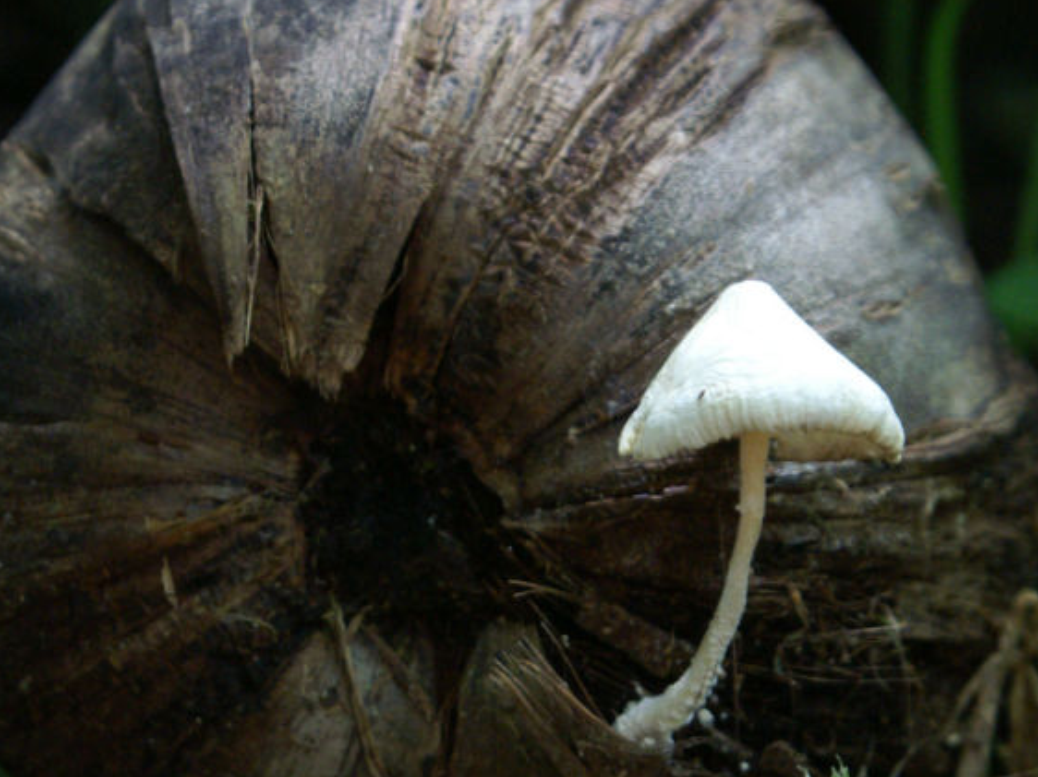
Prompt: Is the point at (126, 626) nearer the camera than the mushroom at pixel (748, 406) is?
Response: no

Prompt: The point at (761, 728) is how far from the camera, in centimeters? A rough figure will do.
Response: Close to 37 cm.

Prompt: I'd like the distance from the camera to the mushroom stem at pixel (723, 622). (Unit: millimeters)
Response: Close to 346 mm.

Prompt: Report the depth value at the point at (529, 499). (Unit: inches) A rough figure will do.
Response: Around 14 in.

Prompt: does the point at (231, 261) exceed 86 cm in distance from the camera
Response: no

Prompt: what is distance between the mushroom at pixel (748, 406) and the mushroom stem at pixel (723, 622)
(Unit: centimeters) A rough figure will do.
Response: That's roughly 4 cm.

